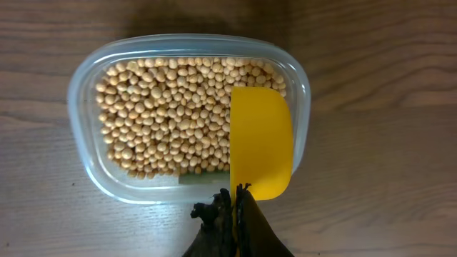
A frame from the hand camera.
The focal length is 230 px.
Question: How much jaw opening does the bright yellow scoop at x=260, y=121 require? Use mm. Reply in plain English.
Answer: To grasp the bright yellow scoop at x=260, y=121, the gripper must open about 32 millimetres.

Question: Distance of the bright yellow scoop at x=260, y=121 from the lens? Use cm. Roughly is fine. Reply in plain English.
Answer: In camera coordinates, the bright yellow scoop at x=260, y=121 has a depth of 12 centimetres.

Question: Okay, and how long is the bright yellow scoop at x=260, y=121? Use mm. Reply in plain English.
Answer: Along its longest axis, the bright yellow scoop at x=260, y=121 measures 59 millimetres.

